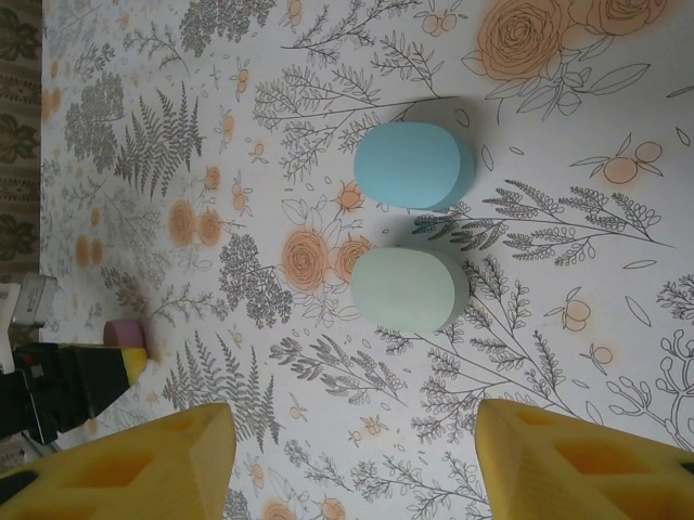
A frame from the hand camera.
1. Find the left/right offset of the pale green case at <409, 289> relative to the tips of the gripper.
a) 3 cm left
b) 3 cm right
b) 3 cm right
2. Tell me if the tool tip is pointed at the blue case at <413, 165> with no more than 2 cm of miss.
a) No
b) Yes
a) No
